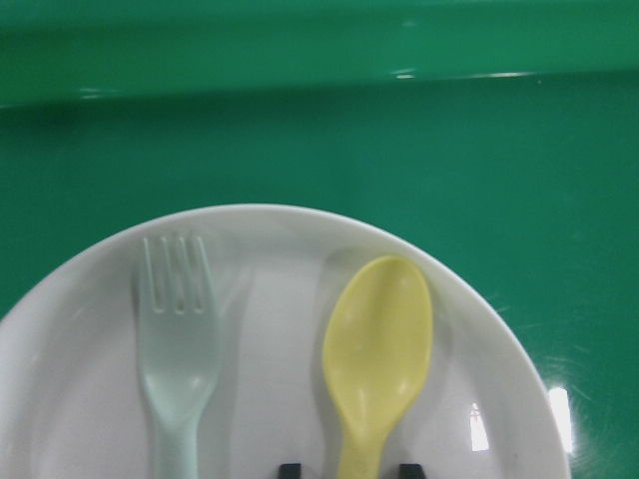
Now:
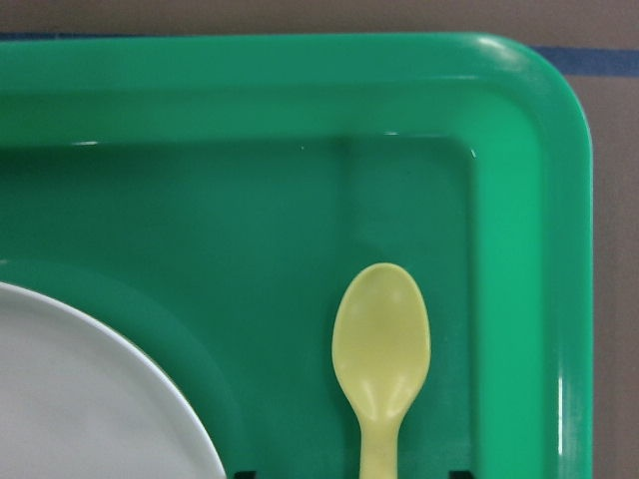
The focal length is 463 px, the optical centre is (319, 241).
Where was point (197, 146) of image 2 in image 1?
[429, 83]
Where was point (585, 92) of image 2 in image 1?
out of view
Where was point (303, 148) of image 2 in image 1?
[534, 82]
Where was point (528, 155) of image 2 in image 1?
out of view
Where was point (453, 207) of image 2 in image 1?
out of view
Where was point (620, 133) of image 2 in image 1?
out of view
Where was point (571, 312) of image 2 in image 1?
out of view
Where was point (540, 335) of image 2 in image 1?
out of view
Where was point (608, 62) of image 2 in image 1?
out of view
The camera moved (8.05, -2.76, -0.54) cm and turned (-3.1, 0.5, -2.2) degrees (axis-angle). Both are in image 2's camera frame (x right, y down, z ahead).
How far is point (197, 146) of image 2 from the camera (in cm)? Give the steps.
Same point in image 1: (429, 83)
Lens distortion: small
Corrected for the turn = (429, 83) rotated by (3.1, -0.5, 2.2) degrees = (433, 59)
Parallax in x = 433 − 197 = 236 px
Pixels from centre = 433 − 319 = 114 px
Depth = (focal length × move right − pixels from centre × move ahead) / parallax = (463 × 8.05 − 114 × (-0.54)) / 236 = (3727.15 − (-61.56)) / 236 = 3788.71 / 236 = 16.1 cm
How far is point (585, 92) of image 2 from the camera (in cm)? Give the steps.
Same point in image 1: out of view, so can't triangulate
Depth ≈ 16.7 cm
